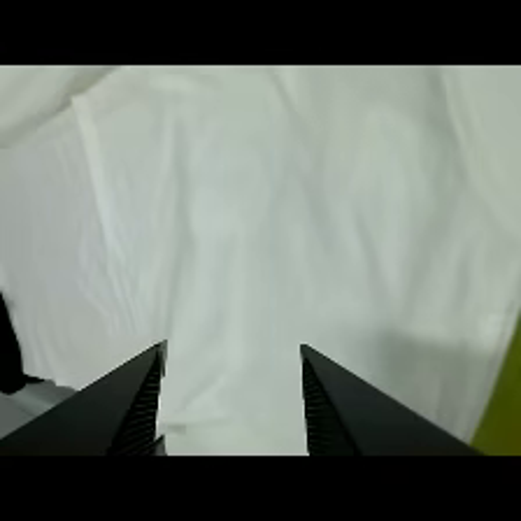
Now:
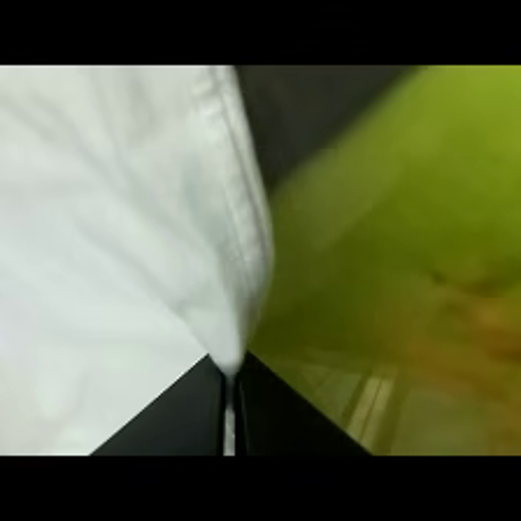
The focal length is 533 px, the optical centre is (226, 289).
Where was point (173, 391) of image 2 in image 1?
on the gripper
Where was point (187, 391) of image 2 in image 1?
on the gripper
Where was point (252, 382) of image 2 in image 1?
on the gripper
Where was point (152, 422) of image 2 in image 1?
on the gripper
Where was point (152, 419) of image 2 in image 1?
on the gripper
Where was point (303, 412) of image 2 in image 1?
on the gripper
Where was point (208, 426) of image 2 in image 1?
on the gripper
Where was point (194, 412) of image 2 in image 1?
on the gripper
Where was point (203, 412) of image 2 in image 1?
on the gripper
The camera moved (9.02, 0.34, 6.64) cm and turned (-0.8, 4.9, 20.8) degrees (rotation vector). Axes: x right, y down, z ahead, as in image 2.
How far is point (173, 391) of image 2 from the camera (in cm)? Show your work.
Same point in image 1: it moves with the camera, so can't triangulate
Estimated depth ≈ 15.3 cm
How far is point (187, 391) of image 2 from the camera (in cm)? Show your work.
Same point in image 1: it moves with the camera, so can't triangulate
Estimated depth ≈ 15.3 cm
